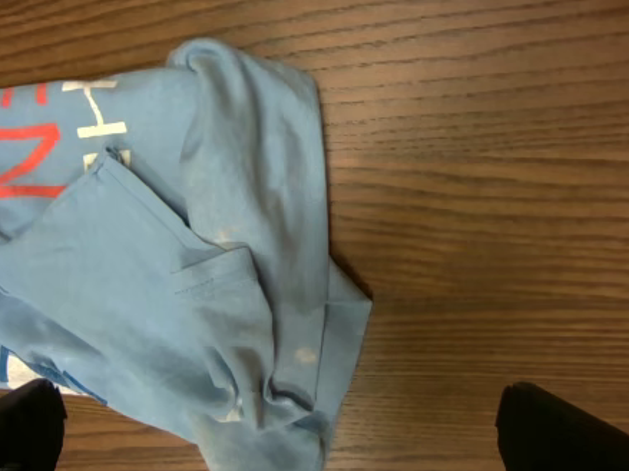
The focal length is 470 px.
Pixel x=589, y=27 sits 22.1 cm from the camera.
Straight-line distance, pixel x=129, y=225 to pixel x=346, y=424: 16.3 cm.
In this image, the depth of pixel x=129, y=225 is roughly 22.9 cm.
Relative to the camera, pixel x=539, y=219 sits at a depth of 23.8 cm.
